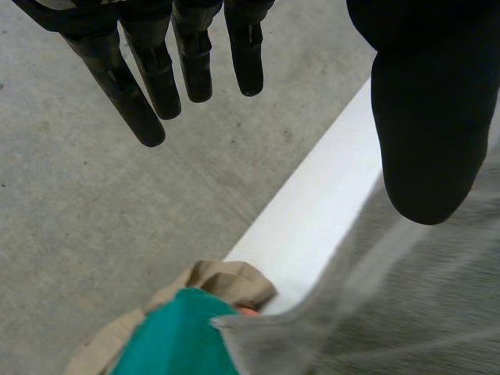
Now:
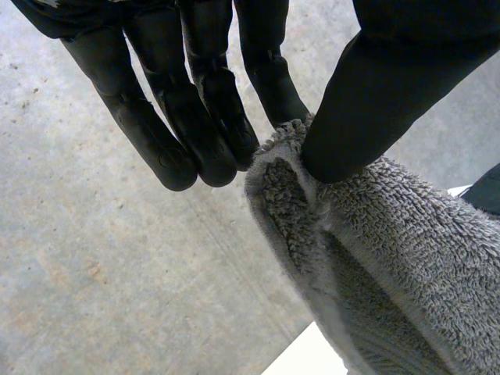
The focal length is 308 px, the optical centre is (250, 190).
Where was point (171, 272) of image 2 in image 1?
[91, 163]
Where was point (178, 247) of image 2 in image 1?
[94, 132]
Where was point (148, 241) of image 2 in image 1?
[51, 128]
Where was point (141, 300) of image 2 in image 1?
[59, 200]
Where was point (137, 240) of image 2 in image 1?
[35, 128]
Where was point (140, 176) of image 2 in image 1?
[18, 44]
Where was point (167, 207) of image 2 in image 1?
[68, 84]
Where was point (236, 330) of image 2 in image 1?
[186, 220]
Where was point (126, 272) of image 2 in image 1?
[31, 168]
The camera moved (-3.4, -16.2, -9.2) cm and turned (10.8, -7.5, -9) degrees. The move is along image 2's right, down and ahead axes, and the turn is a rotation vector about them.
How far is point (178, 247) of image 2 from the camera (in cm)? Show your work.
Match in image 1: (94, 132)
Lens distortion: small
Corrected for the turn = (94, 132) rotated by (-10.8, 7.5, 9) degrees = (150, 173)
Parallax in y = 173 - 247 = -74 px
Pixels from centre = 173 - 190 = -17 px
Depth = (focal length * move down - pixels from centre * move ahead) / parallax = (308 * (-16.2) - (-17) * (-9.2)) / (-74) = (-4989.6 - 156.4) / (-74) = -5146 / (-74) = 69.5 cm
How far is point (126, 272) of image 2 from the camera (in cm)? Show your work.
Match in image 1: (31, 168)
Lens distortion: small
Corrected for the turn = (31, 168) rotated by (-10.8, 7.5, 9) degrees = (89, 197)
Parallax in y = 197 - 272 = -75 px
Pixels from centre = 197 - 190 = 7 px
Depth = (focal length * move down - pixels from centre * move ahead) / parallax = (308 * (-16.2) - 7 * (-9.2)) / (-75) = (-4989.6 - (-64.4)) / (-75) = -4925.2 / (-75) = 65.7 cm
